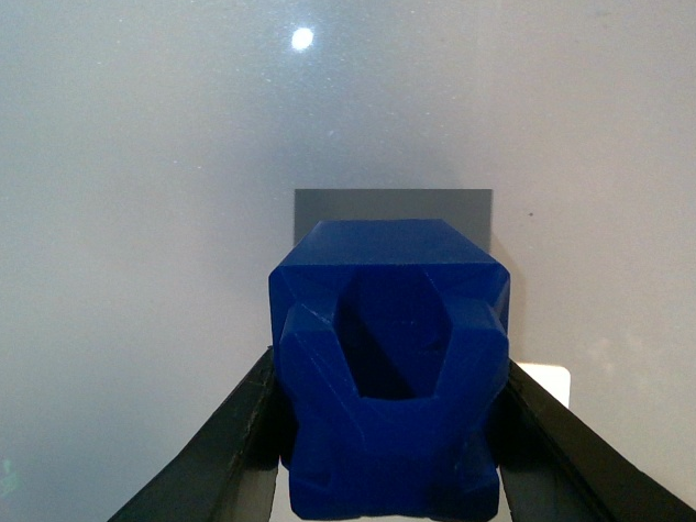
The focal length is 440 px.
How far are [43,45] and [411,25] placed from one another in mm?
267

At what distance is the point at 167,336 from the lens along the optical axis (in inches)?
11.89

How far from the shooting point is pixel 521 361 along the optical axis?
0.262 m

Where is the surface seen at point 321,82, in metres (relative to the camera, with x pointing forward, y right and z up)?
(0.283, -0.017, 0.115)

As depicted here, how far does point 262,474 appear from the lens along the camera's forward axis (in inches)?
2.92

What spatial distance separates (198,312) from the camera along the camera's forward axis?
29.8 centimetres

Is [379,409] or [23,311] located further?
[23,311]

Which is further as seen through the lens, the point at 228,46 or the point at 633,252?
the point at 228,46

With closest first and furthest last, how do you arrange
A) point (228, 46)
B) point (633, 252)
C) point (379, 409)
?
point (379, 409) → point (633, 252) → point (228, 46)

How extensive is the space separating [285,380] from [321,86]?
0.247 metres

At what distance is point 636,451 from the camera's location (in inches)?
9.88

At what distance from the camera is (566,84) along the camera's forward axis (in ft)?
0.842

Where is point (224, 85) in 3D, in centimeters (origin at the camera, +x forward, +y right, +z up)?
(29.5, -8.3, 11.8)

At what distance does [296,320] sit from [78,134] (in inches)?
12.60

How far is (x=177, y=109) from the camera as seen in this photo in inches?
11.83

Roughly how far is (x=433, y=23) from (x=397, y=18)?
0.023 metres

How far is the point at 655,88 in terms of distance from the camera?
24.8 cm

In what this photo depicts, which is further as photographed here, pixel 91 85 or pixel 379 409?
pixel 91 85

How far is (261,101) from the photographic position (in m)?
0.290

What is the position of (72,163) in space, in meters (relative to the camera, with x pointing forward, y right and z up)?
(0.316, -0.200, 0.071)

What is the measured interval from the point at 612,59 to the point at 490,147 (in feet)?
0.274

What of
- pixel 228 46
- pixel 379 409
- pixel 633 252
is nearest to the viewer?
pixel 379 409

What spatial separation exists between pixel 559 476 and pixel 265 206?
248mm
